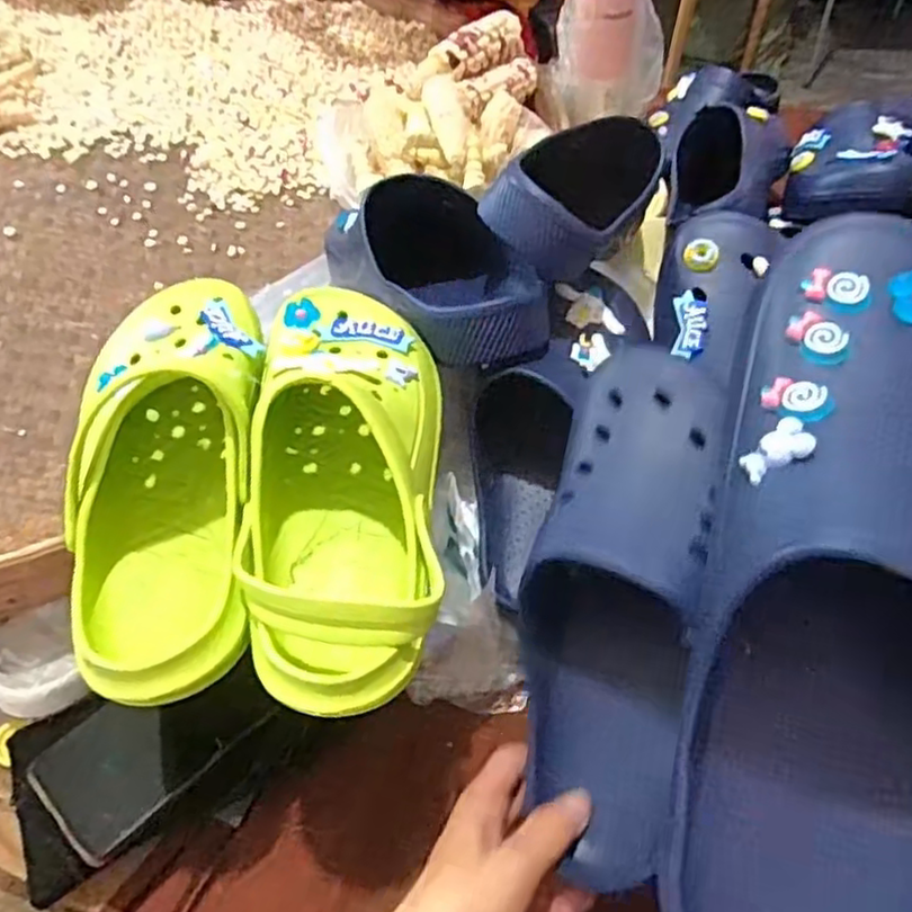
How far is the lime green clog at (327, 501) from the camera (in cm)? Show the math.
Endpoints: (340, 288), (338, 717)
Actual size ≈ 24.8 cm
Apparent size = √((340 - 338)² + (717 - 288)²) = 429 px
Focal length ≈ 750 px
Depth = focal length × actual size / apparent size = 750 × 24.8 / 429 = 43.4 cm
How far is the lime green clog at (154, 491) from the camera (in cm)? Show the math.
Endpoints: (173, 285), (148, 705)
Actual size ≈ 24.6 cm
Apparent size = √((173 - 148)² + (705 - 285)²) = 421 px
Depth = focal length × actual size / apparent size = 750 × 24.6 / 421 = 43.8 cm
